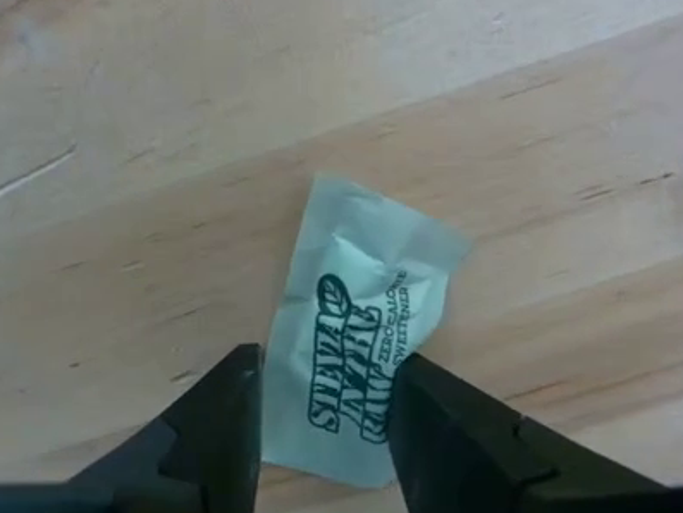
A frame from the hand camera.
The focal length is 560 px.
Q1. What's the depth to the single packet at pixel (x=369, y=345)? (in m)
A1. 0.105

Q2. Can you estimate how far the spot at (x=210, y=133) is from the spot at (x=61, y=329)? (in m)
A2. 0.046

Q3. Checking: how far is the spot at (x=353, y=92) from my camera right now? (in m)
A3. 0.091

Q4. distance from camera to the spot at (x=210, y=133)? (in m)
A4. 0.089

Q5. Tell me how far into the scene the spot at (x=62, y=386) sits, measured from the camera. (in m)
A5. 0.101

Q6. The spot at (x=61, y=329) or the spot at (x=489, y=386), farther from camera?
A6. spot at (x=489, y=386)

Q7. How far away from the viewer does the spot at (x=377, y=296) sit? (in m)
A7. 0.103

